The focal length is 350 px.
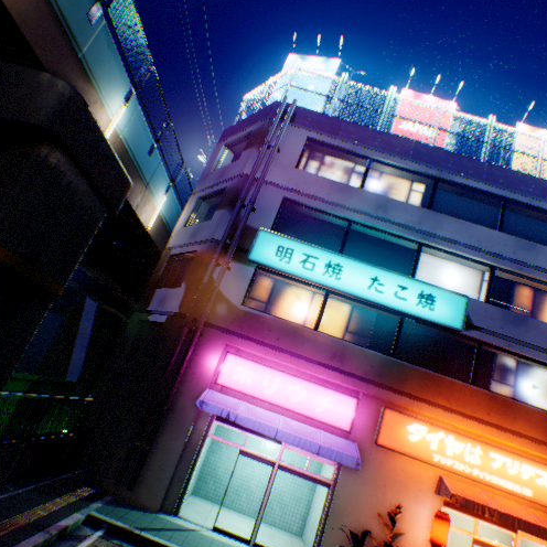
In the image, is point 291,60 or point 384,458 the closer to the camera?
point 384,458

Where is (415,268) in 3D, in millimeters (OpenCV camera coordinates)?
(5170, -140, 13020)

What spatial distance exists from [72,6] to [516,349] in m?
16.2

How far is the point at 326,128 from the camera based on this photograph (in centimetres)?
1516

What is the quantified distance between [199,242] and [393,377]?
28.2ft

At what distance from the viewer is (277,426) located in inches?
402

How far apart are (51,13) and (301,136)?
29.2ft

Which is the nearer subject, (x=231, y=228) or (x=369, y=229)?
(x=231, y=228)

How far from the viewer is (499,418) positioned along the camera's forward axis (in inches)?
434

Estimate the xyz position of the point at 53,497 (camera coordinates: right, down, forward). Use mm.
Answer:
(-5524, 5630, 8358)

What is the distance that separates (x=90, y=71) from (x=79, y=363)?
3536cm

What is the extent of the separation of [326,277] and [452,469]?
724 centimetres

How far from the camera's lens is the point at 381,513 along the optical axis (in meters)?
10.1

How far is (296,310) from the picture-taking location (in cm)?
1280

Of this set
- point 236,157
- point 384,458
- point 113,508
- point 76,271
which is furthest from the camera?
point 76,271

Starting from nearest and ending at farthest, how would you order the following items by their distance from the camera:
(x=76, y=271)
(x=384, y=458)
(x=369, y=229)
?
(x=384, y=458), (x=369, y=229), (x=76, y=271)

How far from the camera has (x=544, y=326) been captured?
12214mm

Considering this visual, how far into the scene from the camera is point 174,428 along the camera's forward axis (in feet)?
34.7

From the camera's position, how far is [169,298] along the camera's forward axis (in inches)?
516

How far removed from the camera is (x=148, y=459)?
10236mm

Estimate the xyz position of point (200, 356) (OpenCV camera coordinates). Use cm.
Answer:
(-244, 278, 1145)

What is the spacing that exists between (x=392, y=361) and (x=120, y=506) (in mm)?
9228

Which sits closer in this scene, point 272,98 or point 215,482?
point 215,482
